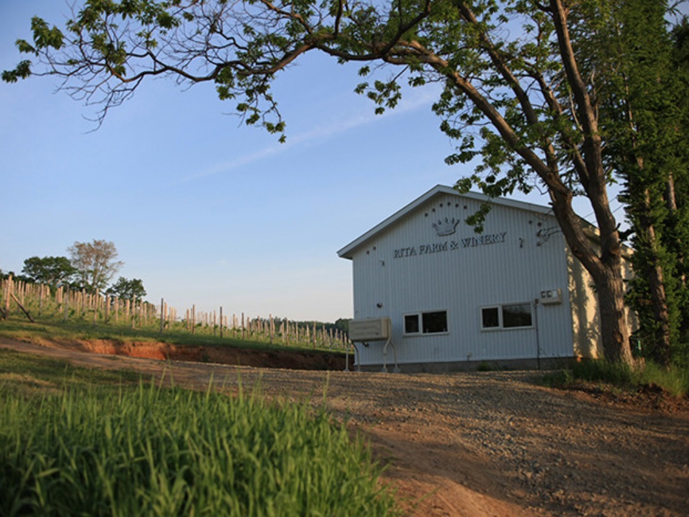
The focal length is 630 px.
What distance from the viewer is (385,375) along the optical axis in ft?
41.1

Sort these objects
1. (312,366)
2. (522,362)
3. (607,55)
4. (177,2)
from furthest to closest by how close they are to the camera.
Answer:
(312,366) → (522,362) → (607,55) → (177,2)

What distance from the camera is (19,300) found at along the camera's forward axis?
32.3 meters

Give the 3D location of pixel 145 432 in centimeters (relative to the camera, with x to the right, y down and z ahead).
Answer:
(-124, 109, 395)

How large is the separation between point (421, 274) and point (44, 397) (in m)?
15.9

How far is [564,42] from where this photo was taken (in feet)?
38.7

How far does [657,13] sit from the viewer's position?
623 inches

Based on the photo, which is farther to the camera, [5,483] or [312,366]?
[312,366]

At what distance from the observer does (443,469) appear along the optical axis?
621cm

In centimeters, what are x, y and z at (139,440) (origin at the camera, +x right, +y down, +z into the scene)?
(-123, 109, 379)

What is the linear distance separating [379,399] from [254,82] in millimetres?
6664

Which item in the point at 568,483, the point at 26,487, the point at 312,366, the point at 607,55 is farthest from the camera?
the point at 312,366

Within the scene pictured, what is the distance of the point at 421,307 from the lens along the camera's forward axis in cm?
2064

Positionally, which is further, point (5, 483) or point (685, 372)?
point (685, 372)

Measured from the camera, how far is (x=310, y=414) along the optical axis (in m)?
5.85

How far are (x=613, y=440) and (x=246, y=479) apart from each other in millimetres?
6145

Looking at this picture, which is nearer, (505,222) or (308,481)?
(308,481)

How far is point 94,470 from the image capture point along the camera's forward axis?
145 inches

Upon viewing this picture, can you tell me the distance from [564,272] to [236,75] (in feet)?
35.4

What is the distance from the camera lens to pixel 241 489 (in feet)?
11.8

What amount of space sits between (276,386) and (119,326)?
22.9 metres

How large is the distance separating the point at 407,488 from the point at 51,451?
284 centimetres

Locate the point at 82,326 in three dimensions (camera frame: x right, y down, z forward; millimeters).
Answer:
(-11092, 2883, 26654)
